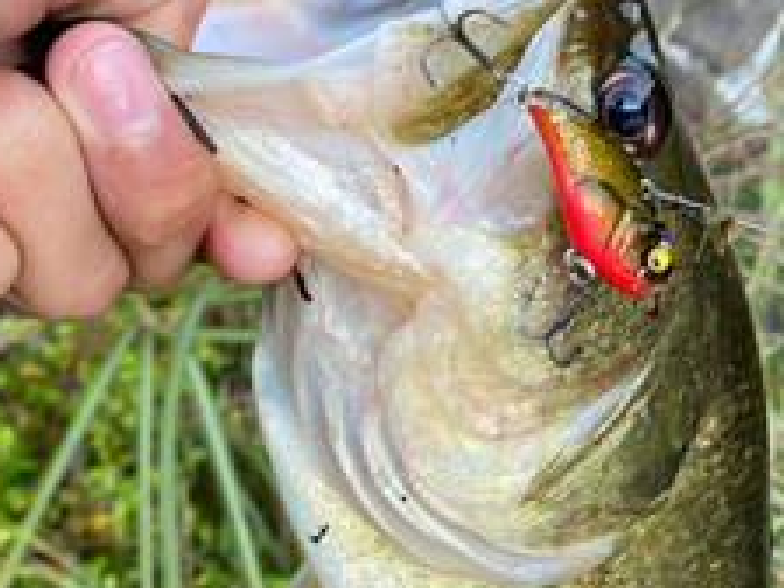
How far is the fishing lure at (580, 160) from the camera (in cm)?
20.4
